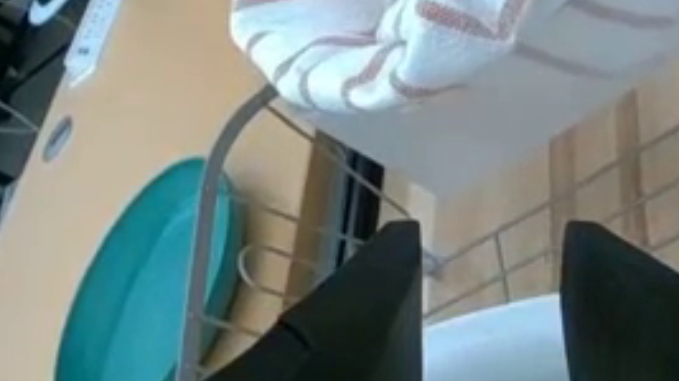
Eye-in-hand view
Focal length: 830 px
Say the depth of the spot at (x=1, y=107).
3728 mm
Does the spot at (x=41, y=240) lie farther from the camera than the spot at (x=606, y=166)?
yes
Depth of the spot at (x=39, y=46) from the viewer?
3857 mm
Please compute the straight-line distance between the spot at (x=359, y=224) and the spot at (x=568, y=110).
248 mm
